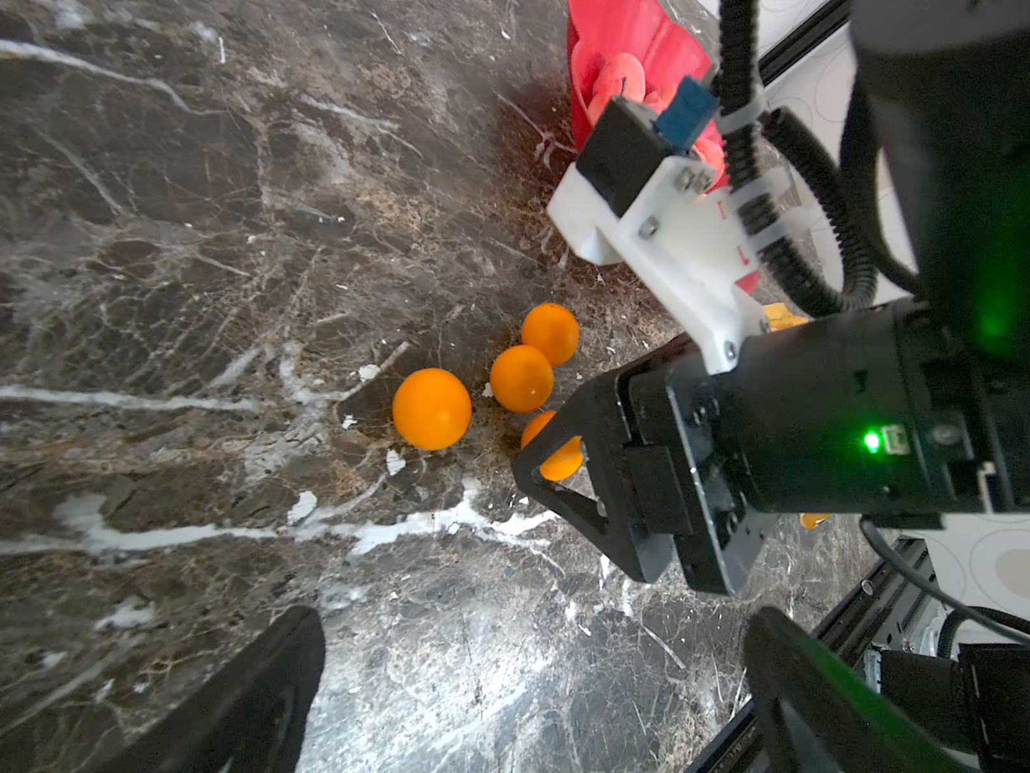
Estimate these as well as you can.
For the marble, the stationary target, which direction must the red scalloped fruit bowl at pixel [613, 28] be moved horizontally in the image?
left
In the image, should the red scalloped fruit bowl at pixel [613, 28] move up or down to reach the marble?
down
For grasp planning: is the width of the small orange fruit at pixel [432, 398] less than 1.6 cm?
nope
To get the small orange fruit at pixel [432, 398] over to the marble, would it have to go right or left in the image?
left
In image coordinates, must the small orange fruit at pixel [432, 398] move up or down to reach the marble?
up
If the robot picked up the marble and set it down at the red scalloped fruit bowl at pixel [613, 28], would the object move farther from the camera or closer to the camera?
farther
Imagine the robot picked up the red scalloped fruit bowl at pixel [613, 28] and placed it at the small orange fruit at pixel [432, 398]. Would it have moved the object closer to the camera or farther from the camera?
closer
